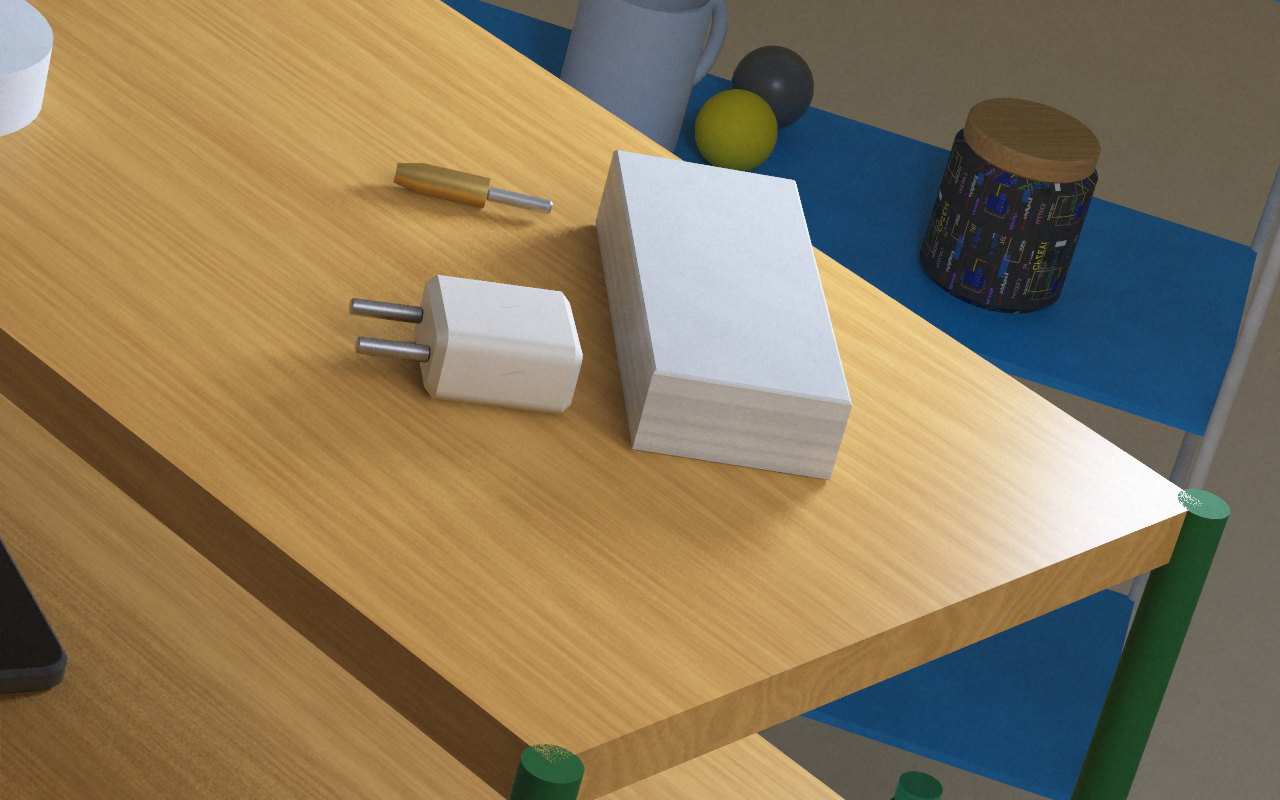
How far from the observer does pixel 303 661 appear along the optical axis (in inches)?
46.38

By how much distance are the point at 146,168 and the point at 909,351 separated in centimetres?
21.0

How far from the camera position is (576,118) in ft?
3.866

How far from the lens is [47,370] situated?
0.994m

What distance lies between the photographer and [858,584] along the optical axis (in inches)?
39.12

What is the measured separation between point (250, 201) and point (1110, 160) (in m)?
2.955

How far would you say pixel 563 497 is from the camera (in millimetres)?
996

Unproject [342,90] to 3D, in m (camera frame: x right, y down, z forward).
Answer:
(-0.084, -0.088, 1.159)

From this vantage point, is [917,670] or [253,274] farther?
[917,670]

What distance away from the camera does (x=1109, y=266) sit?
2520 mm

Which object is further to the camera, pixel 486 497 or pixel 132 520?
pixel 132 520

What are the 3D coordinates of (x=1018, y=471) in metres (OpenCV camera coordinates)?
(0.098, 0.019, 1.060)

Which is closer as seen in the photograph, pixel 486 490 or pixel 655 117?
pixel 486 490

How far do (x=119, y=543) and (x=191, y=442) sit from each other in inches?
9.33

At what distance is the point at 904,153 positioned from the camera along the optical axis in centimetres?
259.1

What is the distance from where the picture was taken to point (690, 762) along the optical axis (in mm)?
1180

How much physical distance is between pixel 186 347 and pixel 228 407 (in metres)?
0.028
